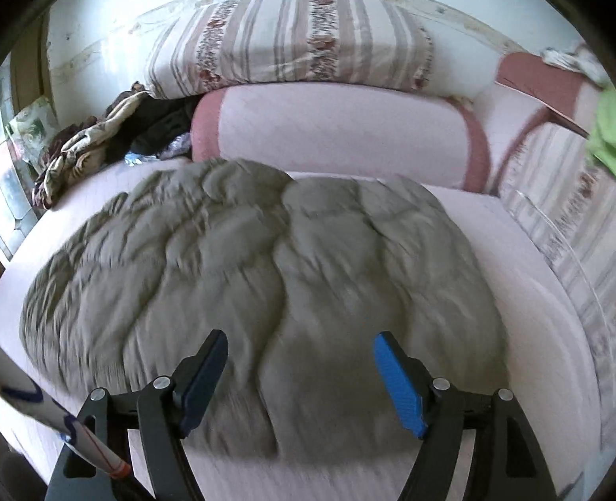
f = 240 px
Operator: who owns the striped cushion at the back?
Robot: Can't tell from the photo.
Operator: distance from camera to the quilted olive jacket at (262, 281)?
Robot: Roughly 6.3 inches
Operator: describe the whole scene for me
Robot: A puffy grey-green quilted item is spread out on a pale pink padded surface, with two black gripper fingers in the foreground, one with a blue pad. Behind it are a pink cushion with darker red ends and a striped, patterned cushion on top. Some dark and patterned cloths are piled at the back left, and a bit of green fabric shows at the right edge.
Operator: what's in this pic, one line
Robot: A gripper reaching over a puffy grey-green quilted item laid out on a pale pink padded surface with cushions behind it.
